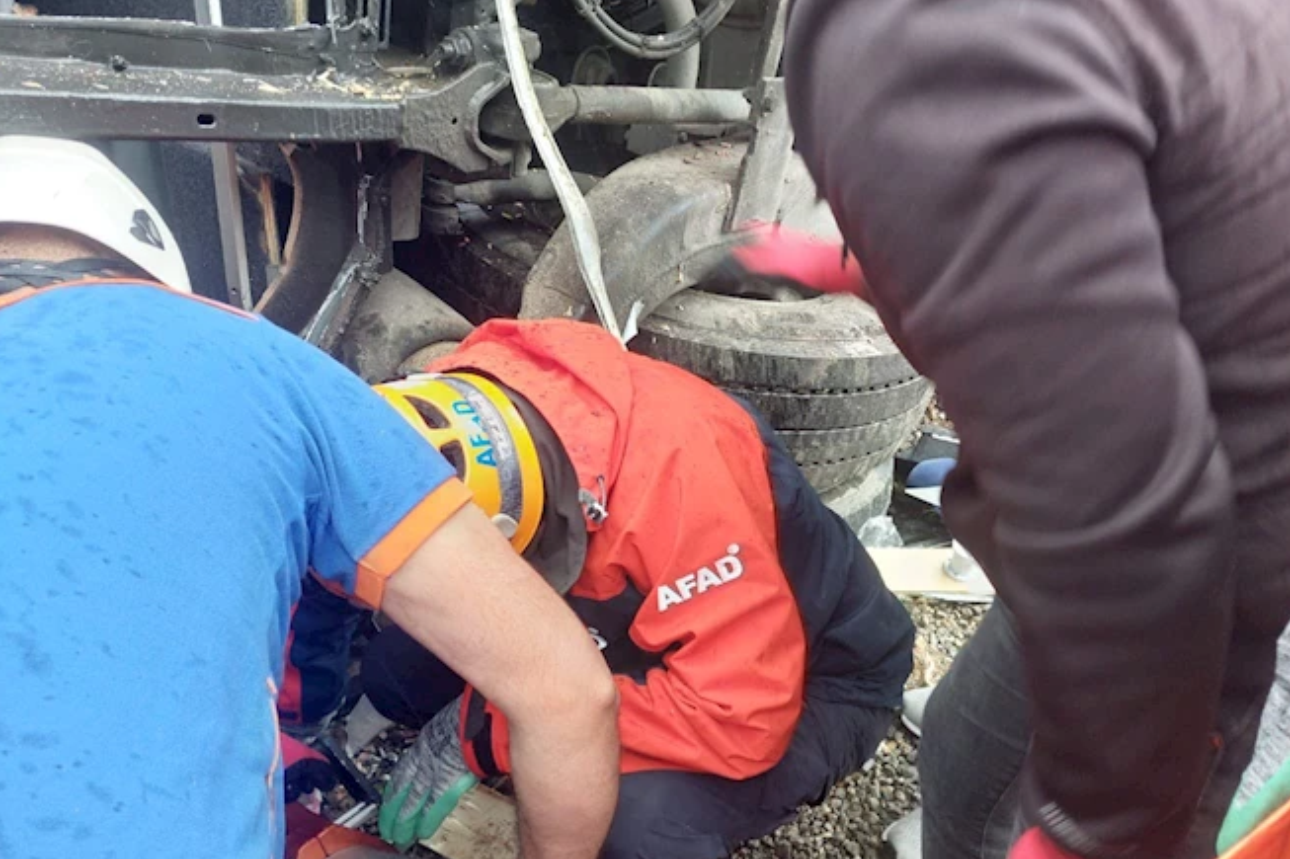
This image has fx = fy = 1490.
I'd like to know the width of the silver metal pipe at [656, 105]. It measures about 0.07 m.
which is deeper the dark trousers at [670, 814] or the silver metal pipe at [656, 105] It's the silver metal pipe.
